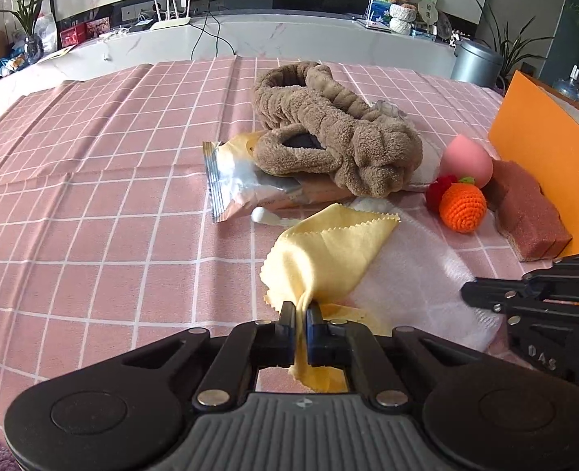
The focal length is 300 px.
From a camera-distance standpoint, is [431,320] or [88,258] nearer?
[431,320]

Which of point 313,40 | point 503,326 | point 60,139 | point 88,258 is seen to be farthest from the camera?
point 313,40

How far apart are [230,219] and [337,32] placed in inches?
55.56

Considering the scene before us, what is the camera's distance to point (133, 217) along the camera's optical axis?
227 mm

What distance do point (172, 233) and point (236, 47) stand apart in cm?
136.9

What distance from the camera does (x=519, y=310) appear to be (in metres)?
0.121

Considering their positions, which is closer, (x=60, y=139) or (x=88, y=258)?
(x=88, y=258)

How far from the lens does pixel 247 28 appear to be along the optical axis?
1175 millimetres

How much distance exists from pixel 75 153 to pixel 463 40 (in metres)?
1.694

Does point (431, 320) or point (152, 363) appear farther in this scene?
point (431, 320)

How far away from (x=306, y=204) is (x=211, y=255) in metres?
0.083

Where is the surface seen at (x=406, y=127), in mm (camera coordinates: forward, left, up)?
(185, -78, 73)

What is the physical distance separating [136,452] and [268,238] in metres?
0.185

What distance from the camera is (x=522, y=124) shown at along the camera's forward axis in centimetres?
27.6

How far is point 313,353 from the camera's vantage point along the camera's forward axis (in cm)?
9.9

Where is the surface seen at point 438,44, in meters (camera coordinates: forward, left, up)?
(1.260, -0.789, 1.039)

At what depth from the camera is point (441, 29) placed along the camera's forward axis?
4.251 feet

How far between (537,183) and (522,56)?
1901mm

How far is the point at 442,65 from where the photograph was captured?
1343mm

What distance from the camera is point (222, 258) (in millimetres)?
207

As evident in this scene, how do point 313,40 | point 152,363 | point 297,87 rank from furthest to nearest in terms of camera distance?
point 313,40 > point 297,87 > point 152,363

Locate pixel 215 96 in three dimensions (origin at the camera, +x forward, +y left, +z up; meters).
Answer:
(0.370, 0.101, 0.186)

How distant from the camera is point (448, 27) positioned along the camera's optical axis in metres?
1.303
